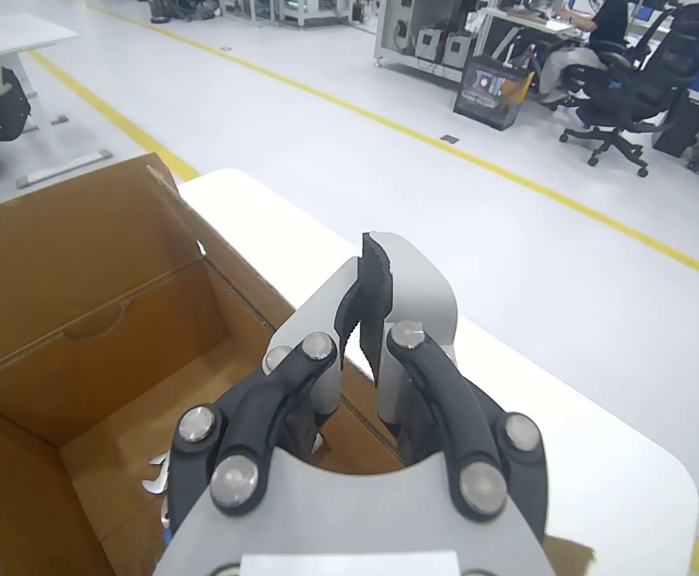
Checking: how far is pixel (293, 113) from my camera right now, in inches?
90.3 in

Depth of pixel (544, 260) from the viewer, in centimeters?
148.9 cm

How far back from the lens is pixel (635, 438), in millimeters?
401 mm

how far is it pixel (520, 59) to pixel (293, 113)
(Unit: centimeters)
190.0 cm

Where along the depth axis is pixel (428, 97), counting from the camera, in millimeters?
2649 mm

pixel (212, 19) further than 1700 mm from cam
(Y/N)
Y

